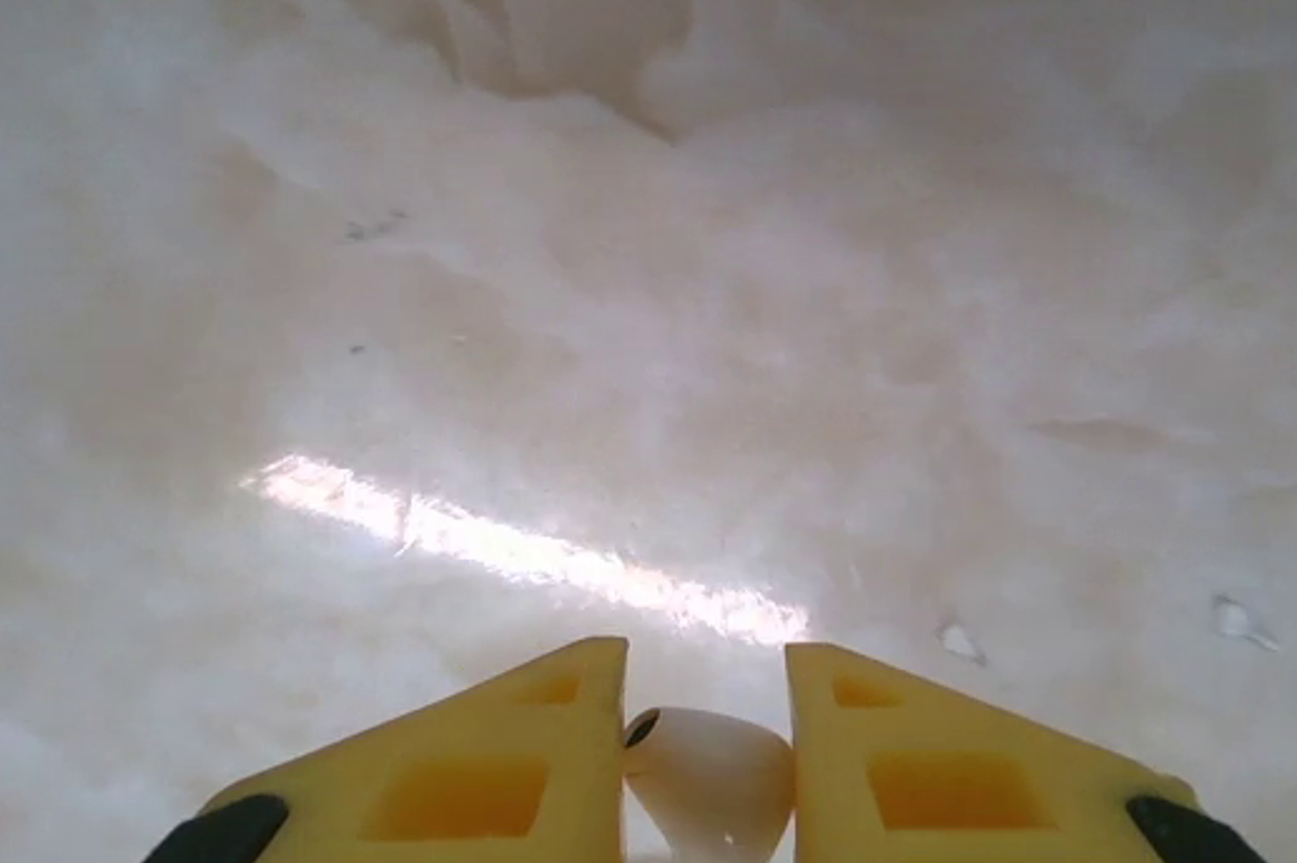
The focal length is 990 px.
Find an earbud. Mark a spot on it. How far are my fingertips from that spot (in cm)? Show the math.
Where the fingertips would meet: at (712, 691), depth ≈ 9.3 cm
Earbud: at (713, 773), depth ≈ 9.5 cm
Ahead = object depth - fingertip depth = 9.5 - 9.3 = 0.2 cm
Right of the fingertips ≈ 0.0 cm
Down from the fingertips ≈ 0.8 cm
Straight-line distance = √(ahead² + right² + down²) = √(0.2² + 0.0² + 0.8²) = 0.8 cm
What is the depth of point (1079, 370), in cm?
16.9
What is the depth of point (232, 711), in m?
0.182
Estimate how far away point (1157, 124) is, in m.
0.158
